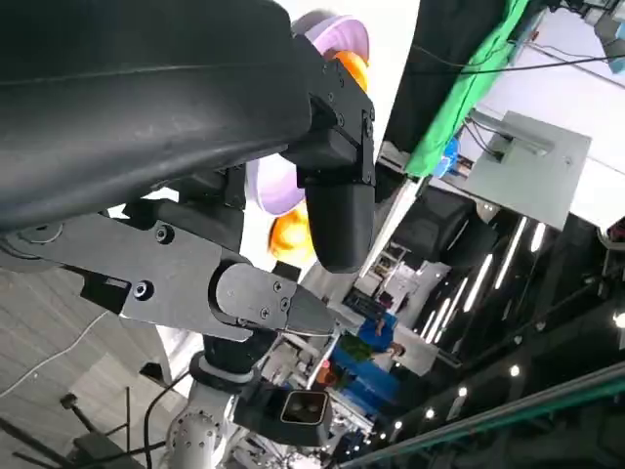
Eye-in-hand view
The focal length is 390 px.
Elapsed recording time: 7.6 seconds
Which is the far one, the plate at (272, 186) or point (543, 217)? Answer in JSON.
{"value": "point (543, 217)"}
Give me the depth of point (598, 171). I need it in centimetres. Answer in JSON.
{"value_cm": 212}
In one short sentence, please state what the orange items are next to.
The orange items are next to the purple dishware.
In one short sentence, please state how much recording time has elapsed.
The elapsed recording time is 7.6 seconds.
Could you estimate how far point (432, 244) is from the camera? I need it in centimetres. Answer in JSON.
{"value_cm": 223}
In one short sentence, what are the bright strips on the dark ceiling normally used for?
They are normally used to illuminate the room.
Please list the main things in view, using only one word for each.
Gripper, dishes, table, cloth, lights, floor, cables
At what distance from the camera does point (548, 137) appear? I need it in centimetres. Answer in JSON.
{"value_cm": 153}
